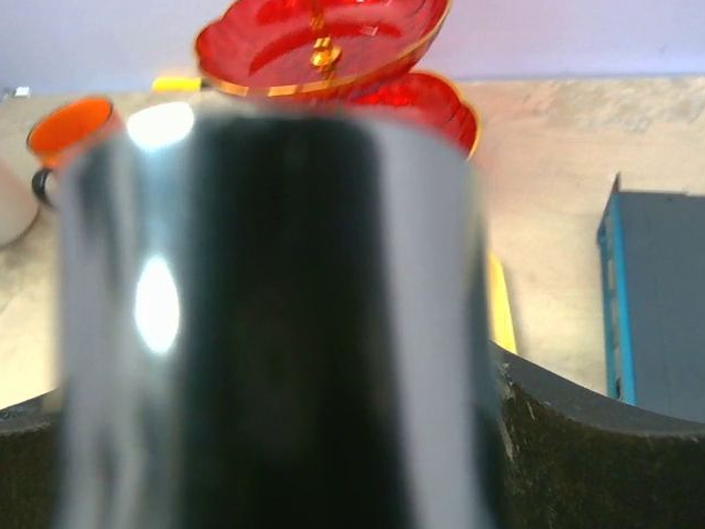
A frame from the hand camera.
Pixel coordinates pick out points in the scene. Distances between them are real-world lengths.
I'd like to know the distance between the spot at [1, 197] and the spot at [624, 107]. 605 millimetres
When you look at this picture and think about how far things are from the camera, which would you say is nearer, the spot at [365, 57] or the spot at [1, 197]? the spot at [365, 57]
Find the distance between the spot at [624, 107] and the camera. 458 millimetres
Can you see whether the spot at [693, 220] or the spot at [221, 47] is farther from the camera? the spot at [221, 47]
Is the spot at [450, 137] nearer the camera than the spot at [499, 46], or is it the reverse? the spot at [450, 137]
